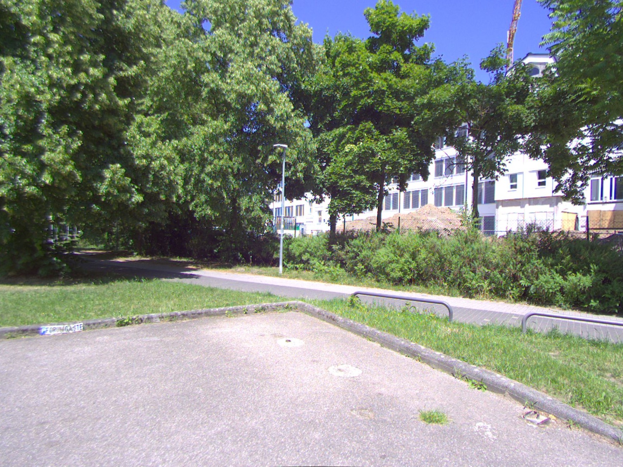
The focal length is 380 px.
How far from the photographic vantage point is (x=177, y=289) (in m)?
7.93

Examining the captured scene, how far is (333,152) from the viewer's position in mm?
16896

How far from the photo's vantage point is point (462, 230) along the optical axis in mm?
10751

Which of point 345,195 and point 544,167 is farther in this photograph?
point 544,167

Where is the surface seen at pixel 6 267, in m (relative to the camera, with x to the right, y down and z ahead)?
(-8.79, 0.94, 11.26)

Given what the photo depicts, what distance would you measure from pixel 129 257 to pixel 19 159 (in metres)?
8.83

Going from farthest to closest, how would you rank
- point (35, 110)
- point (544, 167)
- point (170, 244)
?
point (170, 244), point (544, 167), point (35, 110)

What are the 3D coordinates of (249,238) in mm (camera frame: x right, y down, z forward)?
(-2901, 246, 18042)

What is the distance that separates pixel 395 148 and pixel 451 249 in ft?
12.6

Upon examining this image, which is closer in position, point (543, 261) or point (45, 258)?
point (543, 261)

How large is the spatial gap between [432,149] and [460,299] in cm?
710

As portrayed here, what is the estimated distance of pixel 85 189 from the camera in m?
11.1

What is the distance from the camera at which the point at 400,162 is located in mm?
12334

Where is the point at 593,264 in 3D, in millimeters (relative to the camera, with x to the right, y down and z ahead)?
(6427, 677, 8588)

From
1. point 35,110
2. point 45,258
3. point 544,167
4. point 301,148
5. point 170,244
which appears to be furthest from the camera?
point 170,244

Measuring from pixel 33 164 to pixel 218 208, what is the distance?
6.85 m

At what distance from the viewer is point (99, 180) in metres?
10.0

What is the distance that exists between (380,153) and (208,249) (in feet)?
41.2

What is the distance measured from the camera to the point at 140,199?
11396 millimetres

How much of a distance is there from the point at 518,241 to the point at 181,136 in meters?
12.0

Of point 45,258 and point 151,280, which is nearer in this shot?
point 151,280

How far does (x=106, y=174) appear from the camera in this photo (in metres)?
9.95

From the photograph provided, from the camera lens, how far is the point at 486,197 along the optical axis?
48022 millimetres
